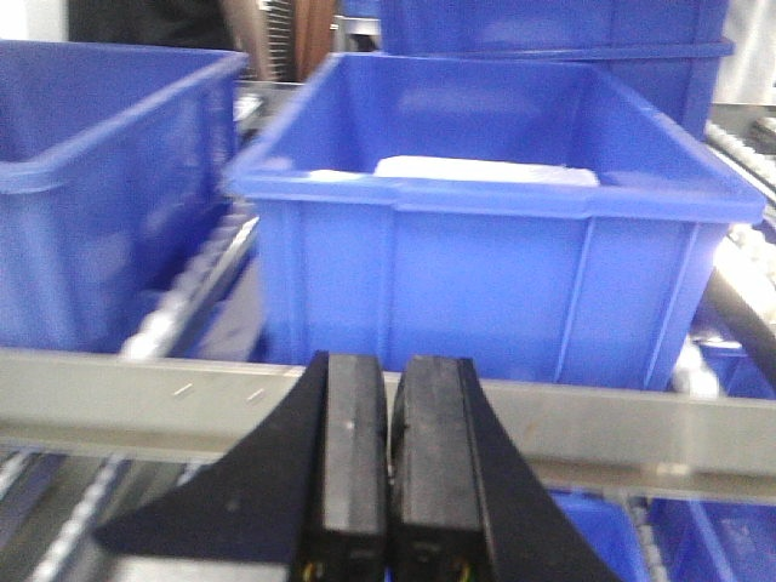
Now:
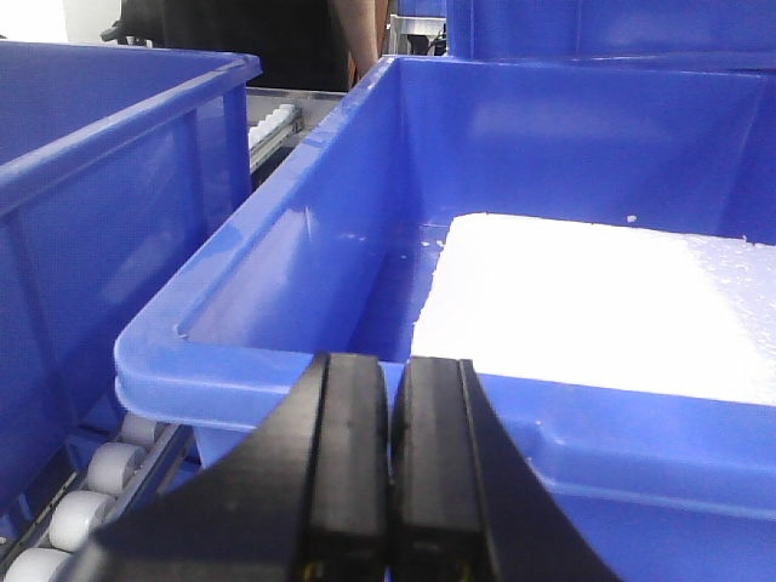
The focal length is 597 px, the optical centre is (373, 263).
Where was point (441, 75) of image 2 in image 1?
[375, 66]
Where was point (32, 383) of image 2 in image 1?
[136, 242]
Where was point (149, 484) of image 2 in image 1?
[202, 307]
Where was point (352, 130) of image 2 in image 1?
[316, 98]
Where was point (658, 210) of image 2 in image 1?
[526, 159]
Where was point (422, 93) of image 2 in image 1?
[362, 79]
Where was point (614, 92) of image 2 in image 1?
[491, 77]
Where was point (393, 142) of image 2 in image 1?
[342, 112]
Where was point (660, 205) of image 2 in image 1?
[527, 156]
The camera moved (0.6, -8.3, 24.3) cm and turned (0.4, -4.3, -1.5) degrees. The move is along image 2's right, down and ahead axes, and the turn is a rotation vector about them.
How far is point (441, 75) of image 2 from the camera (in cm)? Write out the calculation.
Same point in image 1: (375, 66)
Lens distortion: small
With the camera's turn undone = (375, 66) rotated by (-0.4, 4.3, 1.5) degrees = (425, 71)
Parallax in x = 425 - 441 = -16 px
Pixels from centre = 425 - 373 = 52 px
Depth = (focal length * move right - pixels from centre * move ahead) / parallax = (597 * 0.6 - 52 * 24.3) / (-16) = (358.2 - 1263.6) / (-16) = -905.4 / (-16) = 56.6 cm
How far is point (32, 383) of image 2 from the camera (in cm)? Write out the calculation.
Same point in image 1: (136, 242)
Lens distortion: small
With the camera's turn undone = (136, 242) rotated by (-0.4, 4.3, 1.5) degrees = (187, 241)
Parallax in x = 187 - 32 = 155 px
Pixels from centre = 187 - 373 = -186 px
Depth = (focal length * move right - pixels from centre * move ahead) / parallax = (597 * 0.6 - (-186) * 24.3) / 155 = (358.2 - (-4519.8)) / 155 = 4878 / 155 = 31.5 cm
